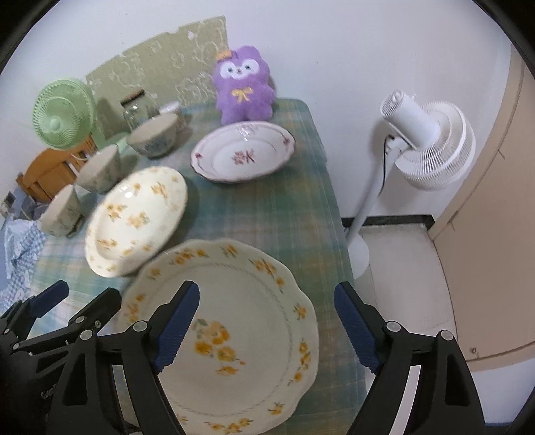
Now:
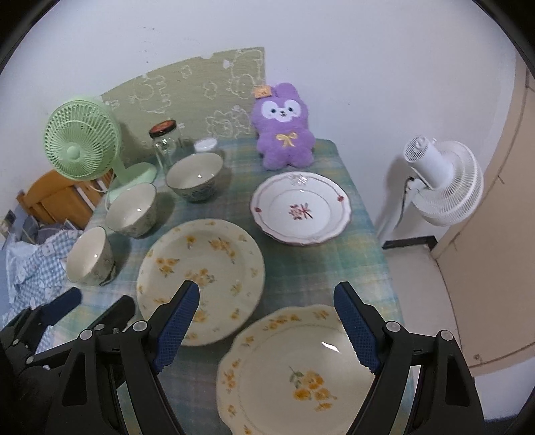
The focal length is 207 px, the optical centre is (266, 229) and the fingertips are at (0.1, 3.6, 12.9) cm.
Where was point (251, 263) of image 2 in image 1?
[175, 201]
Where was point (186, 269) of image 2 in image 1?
[129, 214]
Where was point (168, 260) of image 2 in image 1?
[117, 207]
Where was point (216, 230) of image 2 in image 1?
[157, 176]
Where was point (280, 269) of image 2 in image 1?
[209, 209]
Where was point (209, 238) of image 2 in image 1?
[151, 184]
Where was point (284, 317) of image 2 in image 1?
[190, 251]
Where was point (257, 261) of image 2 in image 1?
[180, 198]
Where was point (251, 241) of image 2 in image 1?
[181, 181]
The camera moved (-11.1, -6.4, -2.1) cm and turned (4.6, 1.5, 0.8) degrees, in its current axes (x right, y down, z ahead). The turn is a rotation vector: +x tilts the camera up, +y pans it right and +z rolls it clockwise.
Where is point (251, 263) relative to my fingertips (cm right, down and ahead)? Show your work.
In image 1: (175, 201)
Lens distortion: too large to triangulate
Estimated depth ≈ 28.1 cm
Right of the camera = (x - centre x) · depth / focal length = (251 - 266) · 28.1 / 207 = -2.0 cm
Down from the camera = (y - centre y) · depth / focal length = (263 - 229) · 28.1 / 207 = 4.6 cm
Offset = (right, down, depth) - fingertips = (-2.0, 4.6, 28.1) - (0.1, 3.6, 12.9) = (-2.1, 1.0, 15.2) cm
Is that point where the fingertips would close? no
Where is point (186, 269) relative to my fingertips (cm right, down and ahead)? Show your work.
In image 1: (129, 214)
Lens distortion: too large to triangulate
Estimated depth ≈ 31.2 cm
Right of the camera ≈ -12.9 cm
Down from the camera ≈ 6.5 cm
Offset = (right, down, depth) - fingertips = (-12.9, 6.5, 31.2) - (0.1, 3.6, 12.9) = (-13.0, 2.9, 18.3) cm
Is that point where the fingertips would close? no
